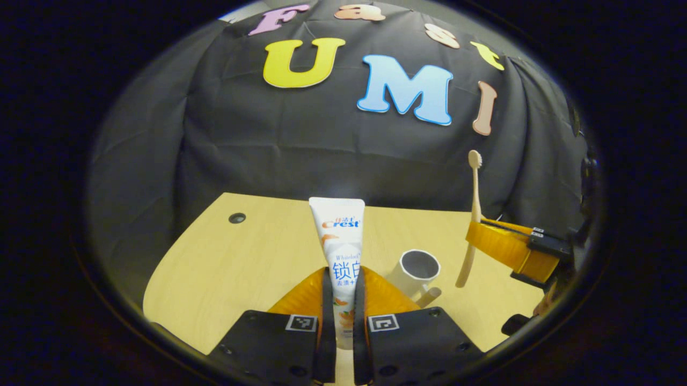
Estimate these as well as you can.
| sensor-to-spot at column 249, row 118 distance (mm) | 627 |
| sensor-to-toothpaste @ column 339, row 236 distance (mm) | 122 |
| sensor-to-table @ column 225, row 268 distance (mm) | 316 |
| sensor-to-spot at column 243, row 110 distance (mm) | 604 |
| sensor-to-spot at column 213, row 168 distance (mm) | 764 |
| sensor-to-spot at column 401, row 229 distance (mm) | 569 |
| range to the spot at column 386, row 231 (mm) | 553 |
